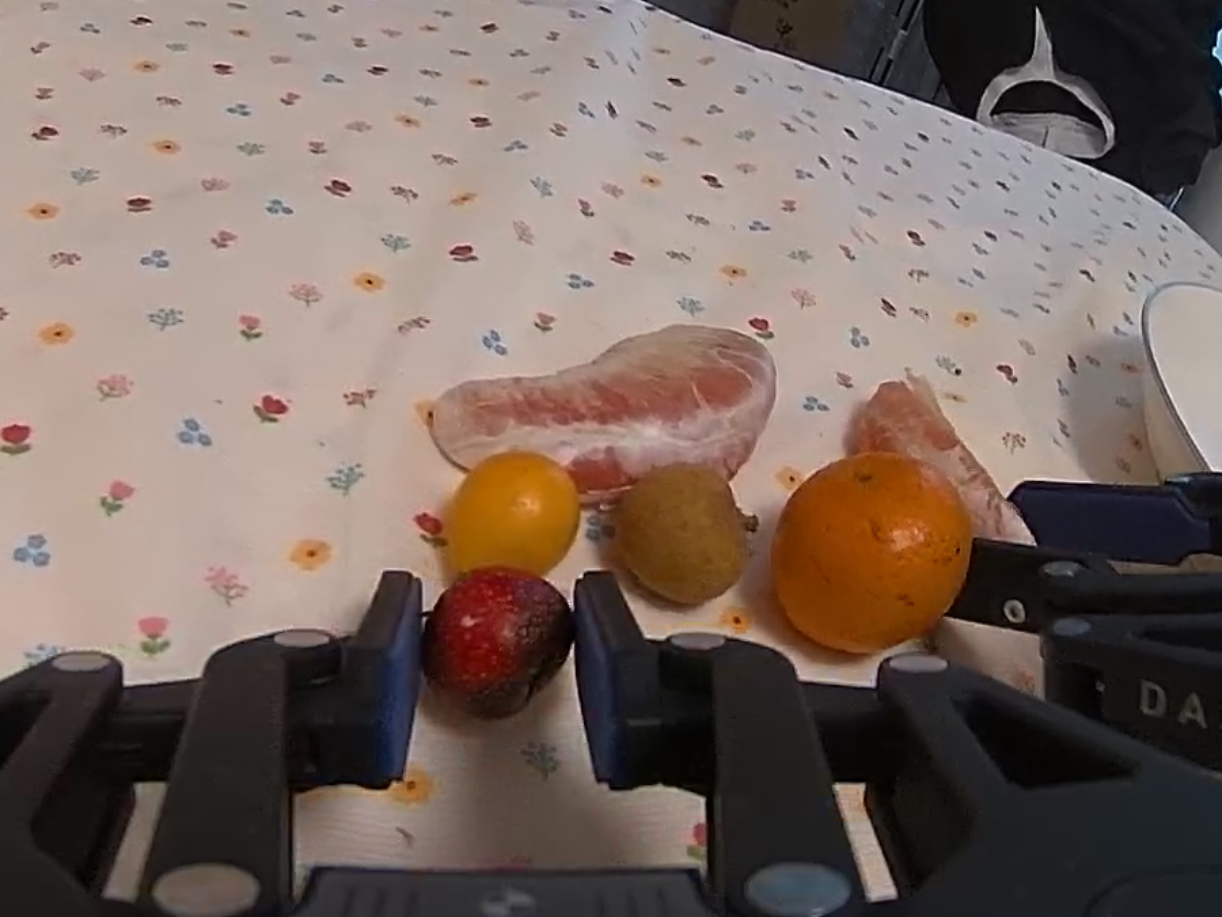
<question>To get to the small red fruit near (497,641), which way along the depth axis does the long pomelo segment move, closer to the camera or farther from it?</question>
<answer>Closer.</answer>
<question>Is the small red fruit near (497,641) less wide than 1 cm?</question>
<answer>No.</answer>
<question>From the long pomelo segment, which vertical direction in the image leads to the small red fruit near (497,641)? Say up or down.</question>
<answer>Down.</answer>
